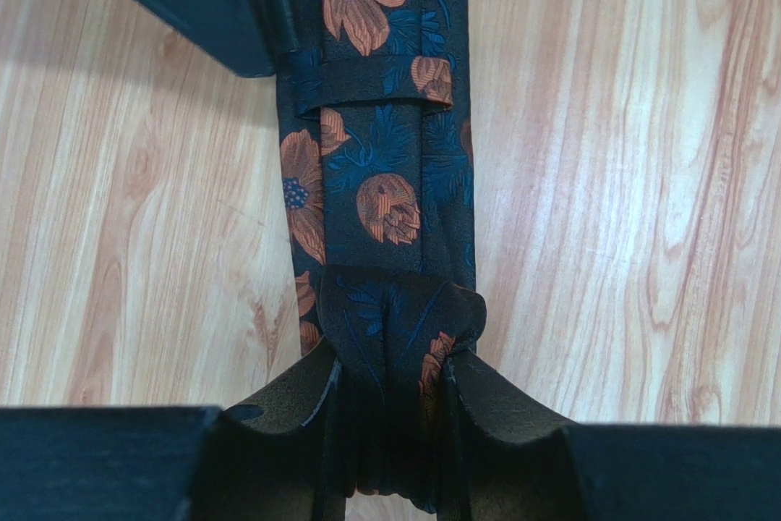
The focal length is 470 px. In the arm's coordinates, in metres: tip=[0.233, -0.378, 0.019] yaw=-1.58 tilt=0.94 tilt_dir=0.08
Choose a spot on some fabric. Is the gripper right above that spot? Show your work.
Fabric: at (373, 80)
Where the gripper would land: (395, 325)
Gap right in the image ≈ -0.006 m
Gap up in the image ≈ 0.076 m
Image right, in the arm's axes = (cos(yaw), sin(yaw)) = (cos(-1.58), sin(-1.58)) = (-0.009, -1.000)
Image up, in the arm's axes = (-sin(yaw), cos(yaw)) = (1.000, -0.009)
Move = gap right × image right + gap up × image up = -0.006 × (-0.009, -1.000) + 0.076 × (1.000, -0.009) = (0.076, 0.005) m
Goal = tip + move = (0.233, -0.378) + (0.076, 0.005) = (0.309, -0.373) m
Distance to move = √(0.076² + 0.005²) = 0.076 m
Lined up (within 0.02 m)? 0.076 ≥ 0.02, so no
